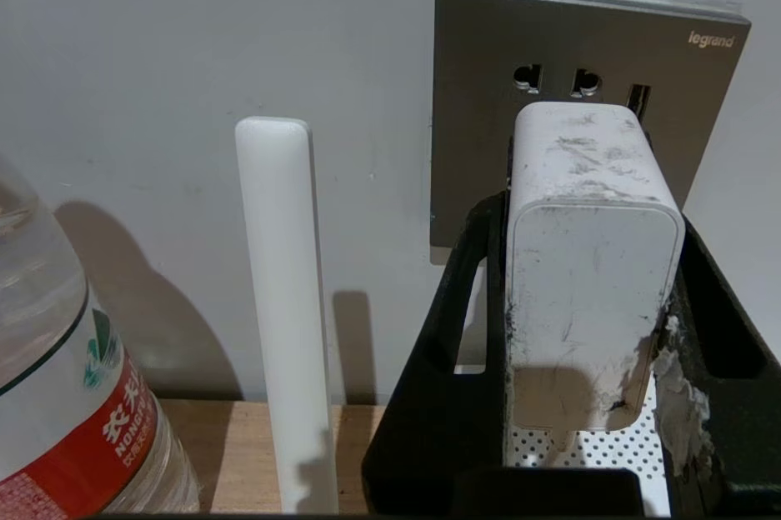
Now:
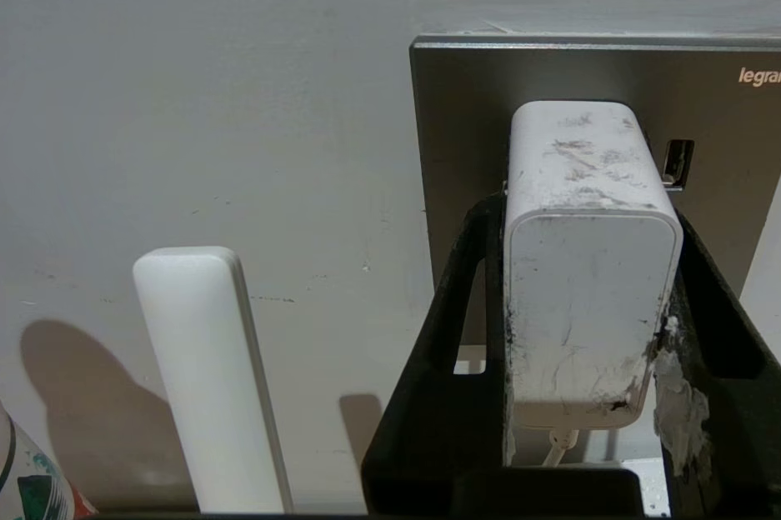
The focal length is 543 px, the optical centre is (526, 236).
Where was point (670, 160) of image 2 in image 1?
[631, 102]
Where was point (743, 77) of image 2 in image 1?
[692, 38]
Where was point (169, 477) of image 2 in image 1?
[168, 362]
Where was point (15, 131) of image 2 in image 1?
[80, 26]
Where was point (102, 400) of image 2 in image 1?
[117, 283]
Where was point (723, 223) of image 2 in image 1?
[669, 158]
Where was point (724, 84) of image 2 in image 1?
[677, 43]
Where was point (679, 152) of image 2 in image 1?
[639, 95]
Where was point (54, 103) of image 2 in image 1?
[119, 5]
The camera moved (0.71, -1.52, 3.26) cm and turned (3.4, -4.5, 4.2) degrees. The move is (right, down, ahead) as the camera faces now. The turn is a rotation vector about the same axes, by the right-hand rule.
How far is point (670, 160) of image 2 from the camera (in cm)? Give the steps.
In image 1: (631, 102)
Lens distortion: small
Without the rotation = (631, 102) rotated by (-3.4, 4.5, -4.2) degrees = (665, 125)
Disparity in y = 125 - 160 = -35 px
Pixels from centre = 125 - 236 = -111 px
Depth = (focal length × move down - pixels from centre × move ahead) / disparity = (543 × (-1.52) - (-111) × 3.26) / (-35) = (-825.36 - (-361.86)) / (-35) = -463.5 / (-35) = 13.2 cm
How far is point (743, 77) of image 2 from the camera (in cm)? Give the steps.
In image 1: (692, 38)
Lens distortion: small
Without the rotation = (692, 38) rotated by (-3.4, 4.5, -4.2) degrees = (722, 56)
Disparity in x = 722 - 743 = -21 px
Pixels from centre = 722 - 526 = 196 px
Depth = (focal length × move right - pixels from centre × move ahead) / disparity = (543 × 0.71 - 196 × 3.26) / (-21) = (385.53 - 638.96) / (-21) = -253.43 / (-21) = 12.1 cm
